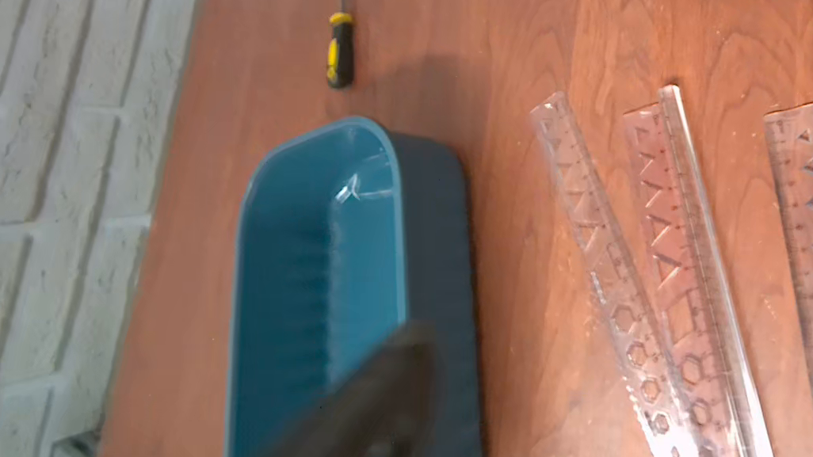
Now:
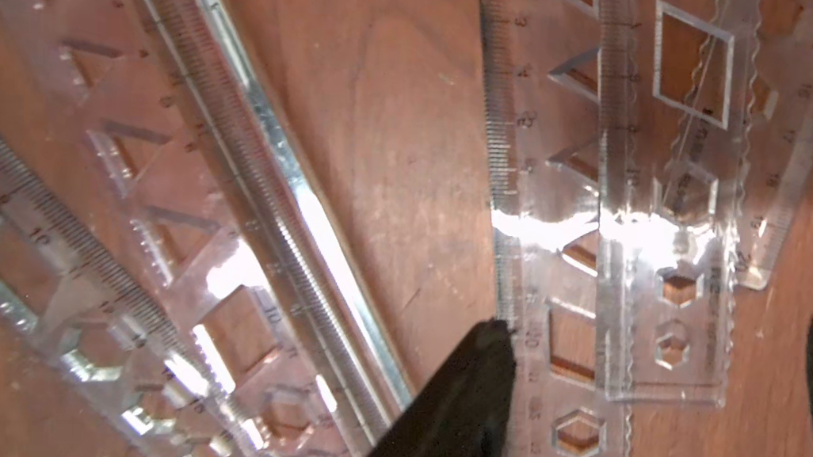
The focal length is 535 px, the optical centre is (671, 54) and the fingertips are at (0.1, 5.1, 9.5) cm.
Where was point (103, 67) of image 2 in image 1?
[663, 229]
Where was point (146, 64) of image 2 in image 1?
[676, 226]
